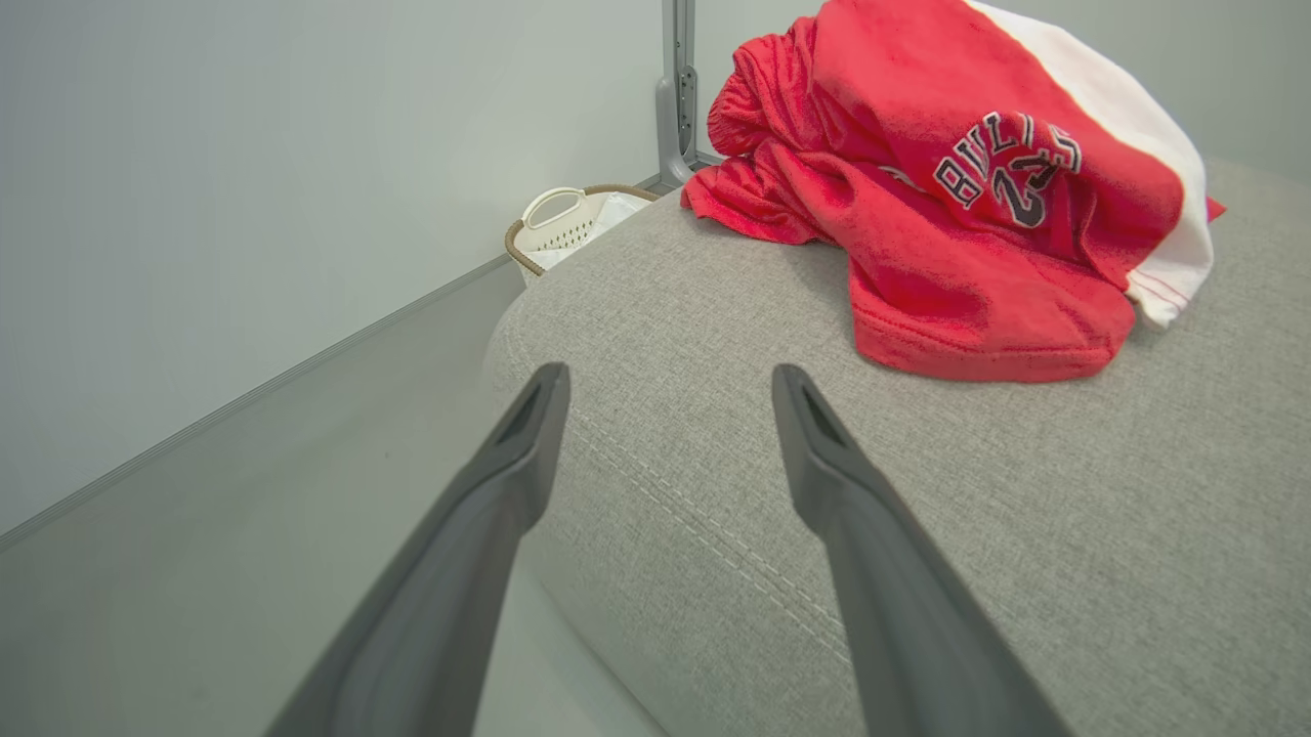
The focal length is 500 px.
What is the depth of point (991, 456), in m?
0.179
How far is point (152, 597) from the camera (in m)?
0.473
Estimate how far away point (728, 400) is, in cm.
21.1
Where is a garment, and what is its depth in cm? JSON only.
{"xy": [953, 204], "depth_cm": 20.2}
